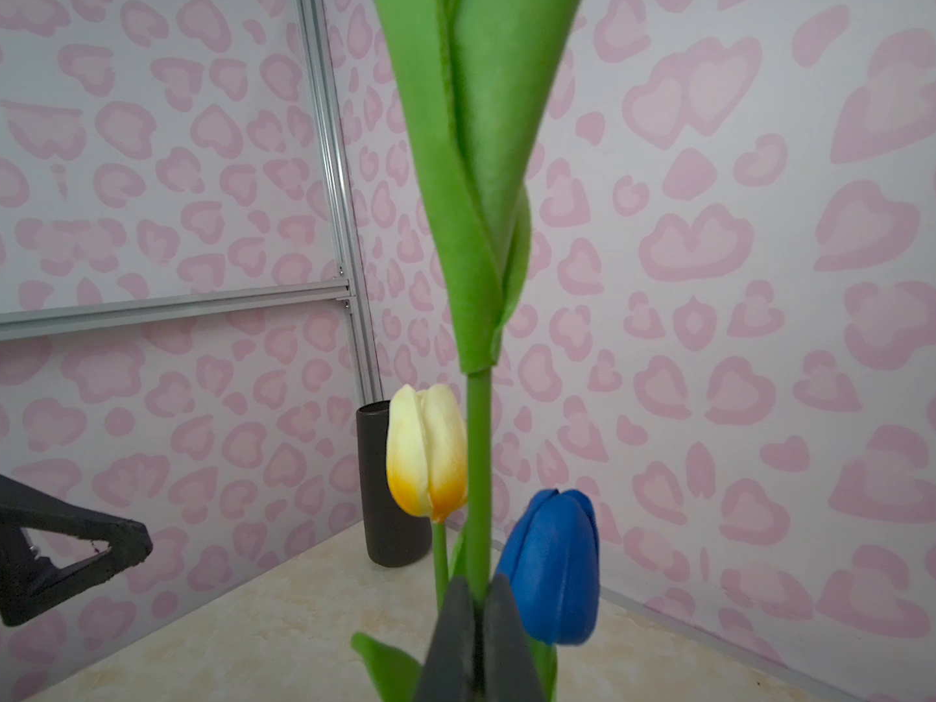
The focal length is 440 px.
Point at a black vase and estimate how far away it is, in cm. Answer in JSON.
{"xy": [397, 533], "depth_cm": 61.8}
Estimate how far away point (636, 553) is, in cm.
51.3
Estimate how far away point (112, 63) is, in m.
0.60
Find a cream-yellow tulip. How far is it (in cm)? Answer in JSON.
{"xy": [428, 471], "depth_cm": 14.9}
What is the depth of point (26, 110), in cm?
54.1
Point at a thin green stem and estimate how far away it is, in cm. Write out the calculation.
Pixel: (480, 379)
Opposite edges: (478, 605), (479, 372)
Size in pixels = sqrt((479 - 478)^2 + (605 - 372)^2) = 233 px
Real size: about 4.5 cm
Depth = focal length * real size / size in pixels = 440 * 4.5 / 233 = 8.5 cm
